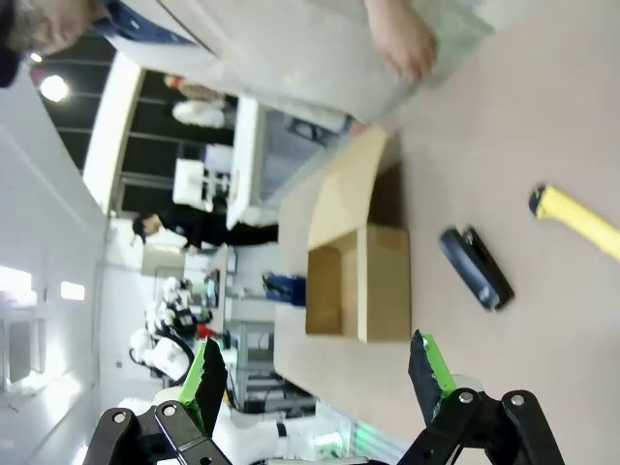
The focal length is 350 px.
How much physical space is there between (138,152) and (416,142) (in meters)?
6.45

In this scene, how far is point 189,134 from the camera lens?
6.19 meters

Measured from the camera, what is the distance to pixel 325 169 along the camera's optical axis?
36.25 inches

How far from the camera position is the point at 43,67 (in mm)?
5117

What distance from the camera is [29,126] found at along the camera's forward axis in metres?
2.07

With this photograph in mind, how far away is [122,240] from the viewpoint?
567.8cm

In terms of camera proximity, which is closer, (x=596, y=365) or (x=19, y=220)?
(x=596, y=365)

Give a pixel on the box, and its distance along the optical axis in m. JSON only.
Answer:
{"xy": [387, 281], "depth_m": 0.541}

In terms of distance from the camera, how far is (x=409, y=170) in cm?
58.9

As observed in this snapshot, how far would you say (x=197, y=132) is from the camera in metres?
6.24

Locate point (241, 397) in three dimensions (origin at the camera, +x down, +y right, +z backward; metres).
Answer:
(1.089, -0.480, -2.270)

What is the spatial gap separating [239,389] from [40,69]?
743.9 cm

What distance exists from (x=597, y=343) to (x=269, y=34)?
0.64m

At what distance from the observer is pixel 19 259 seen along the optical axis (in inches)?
88.56

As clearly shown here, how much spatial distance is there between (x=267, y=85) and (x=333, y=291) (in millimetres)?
454

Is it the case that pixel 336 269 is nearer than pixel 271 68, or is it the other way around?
pixel 271 68

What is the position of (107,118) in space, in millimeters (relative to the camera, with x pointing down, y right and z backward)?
(-2326, -3834, -5589)

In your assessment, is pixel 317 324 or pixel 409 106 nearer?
pixel 409 106
